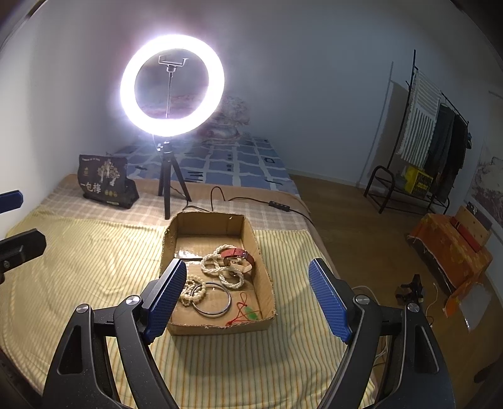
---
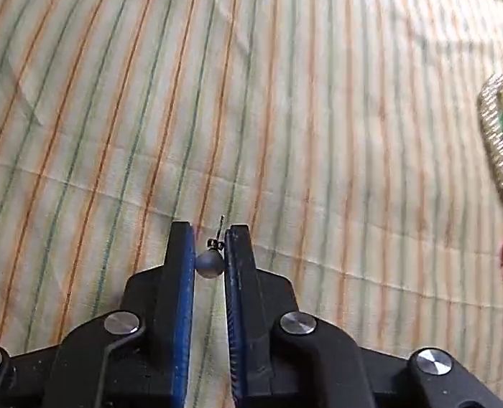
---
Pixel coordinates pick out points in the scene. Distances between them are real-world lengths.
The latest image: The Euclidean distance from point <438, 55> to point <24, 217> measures 20 centimetres.
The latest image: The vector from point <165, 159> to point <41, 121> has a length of 4 centimetres.
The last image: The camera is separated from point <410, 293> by 17 centimetres.
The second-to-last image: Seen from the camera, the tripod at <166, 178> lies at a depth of 48 centimetres.
